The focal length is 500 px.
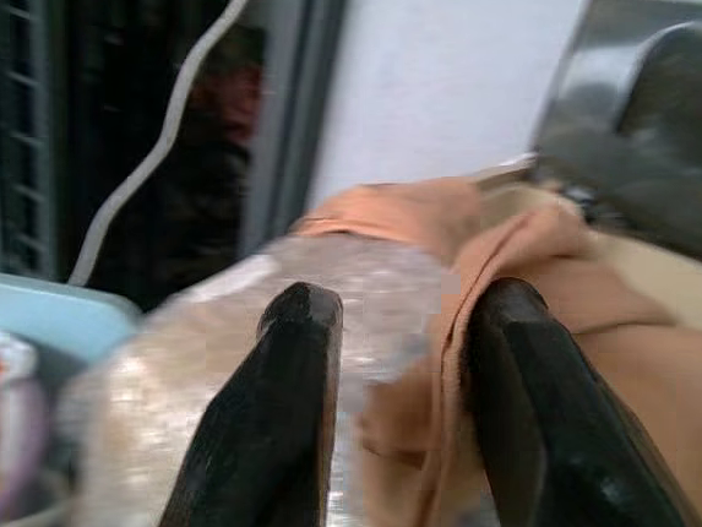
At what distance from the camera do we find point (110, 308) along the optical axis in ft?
1.766

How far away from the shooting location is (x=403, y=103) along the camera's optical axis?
0.703 meters

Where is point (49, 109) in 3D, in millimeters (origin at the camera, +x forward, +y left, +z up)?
(1139, 679, 347)

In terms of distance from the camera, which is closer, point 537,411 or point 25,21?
point 537,411

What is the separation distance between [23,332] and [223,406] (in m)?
0.570

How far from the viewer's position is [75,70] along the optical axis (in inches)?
45.81

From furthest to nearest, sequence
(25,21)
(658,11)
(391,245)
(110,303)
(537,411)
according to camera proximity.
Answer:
(25,21) > (110,303) > (658,11) > (391,245) > (537,411)

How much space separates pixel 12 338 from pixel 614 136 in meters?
0.614

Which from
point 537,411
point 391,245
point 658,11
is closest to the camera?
point 537,411

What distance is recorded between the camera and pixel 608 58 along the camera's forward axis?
415 mm

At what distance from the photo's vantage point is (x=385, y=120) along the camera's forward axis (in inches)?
28.59

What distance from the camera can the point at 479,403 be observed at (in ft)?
0.255

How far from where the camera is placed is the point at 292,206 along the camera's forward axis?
82.2 centimetres

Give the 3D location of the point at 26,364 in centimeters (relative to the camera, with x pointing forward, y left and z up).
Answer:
(50.7, 32.7, -10.2)

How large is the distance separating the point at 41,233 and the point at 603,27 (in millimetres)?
1293

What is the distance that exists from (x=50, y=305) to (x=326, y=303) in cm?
54.3

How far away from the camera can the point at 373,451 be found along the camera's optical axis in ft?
0.313

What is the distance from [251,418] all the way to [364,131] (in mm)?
721

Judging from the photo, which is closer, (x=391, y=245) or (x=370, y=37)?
(x=391, y=245)

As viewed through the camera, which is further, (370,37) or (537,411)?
(370,37)

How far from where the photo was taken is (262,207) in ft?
2.666

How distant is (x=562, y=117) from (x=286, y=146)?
1.466 ft

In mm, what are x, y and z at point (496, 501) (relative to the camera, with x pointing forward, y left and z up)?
(71, -21, -35)
